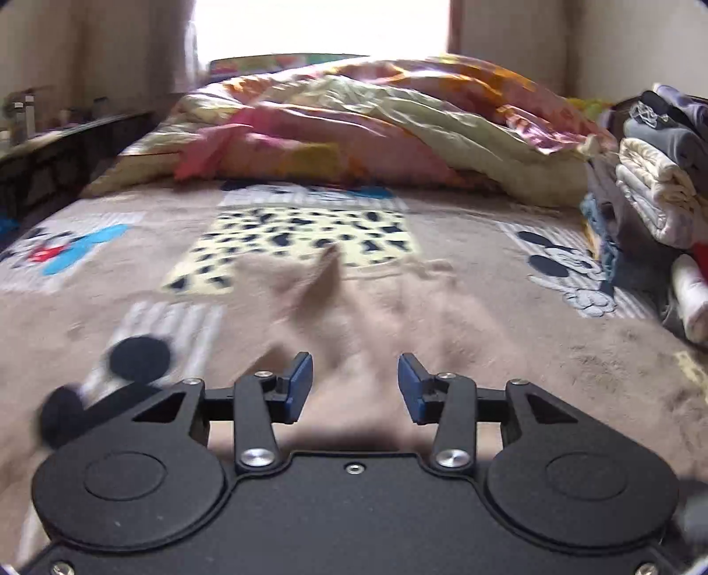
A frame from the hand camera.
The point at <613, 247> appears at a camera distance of 15 in.
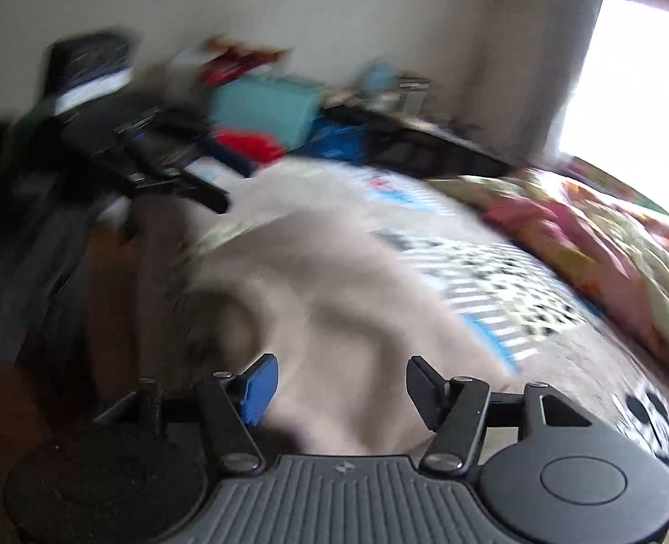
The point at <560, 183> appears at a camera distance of 45 in.
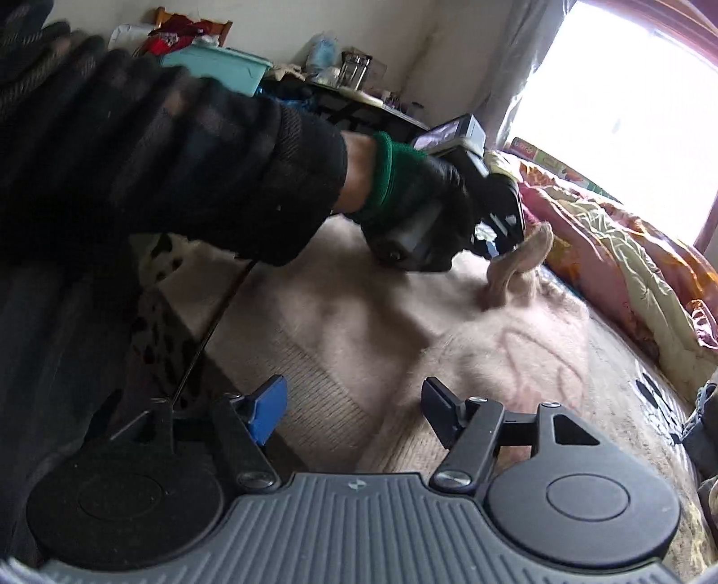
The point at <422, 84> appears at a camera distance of 78 in.
